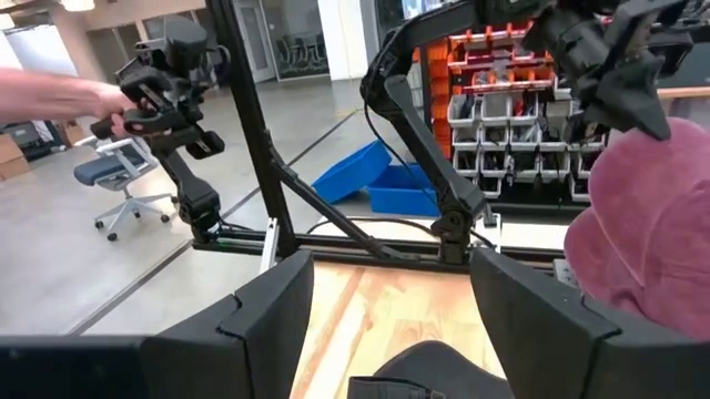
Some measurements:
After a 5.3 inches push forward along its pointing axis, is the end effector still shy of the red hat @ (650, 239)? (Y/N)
Y
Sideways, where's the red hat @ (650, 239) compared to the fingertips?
Right: 10.3 inches
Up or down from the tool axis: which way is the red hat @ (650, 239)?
Down
